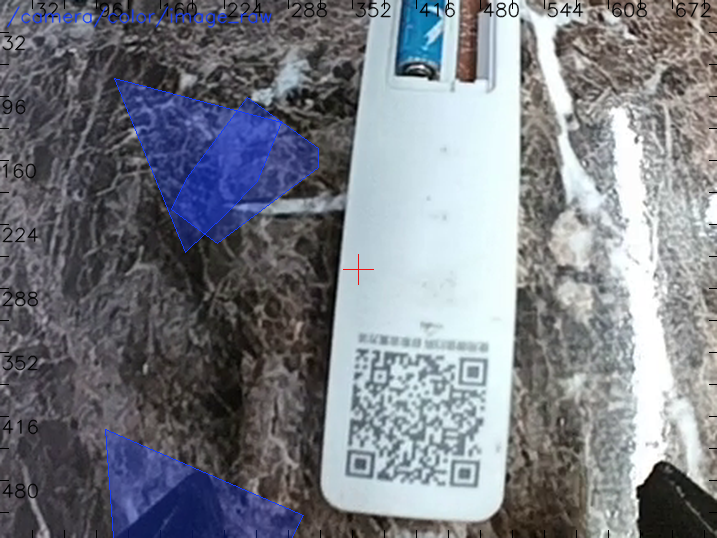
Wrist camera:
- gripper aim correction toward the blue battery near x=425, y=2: Left by 1mm / up by 78mm.
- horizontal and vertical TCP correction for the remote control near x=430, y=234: Left by 0mm / up by 36mm.
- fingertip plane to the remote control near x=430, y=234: 37mm.
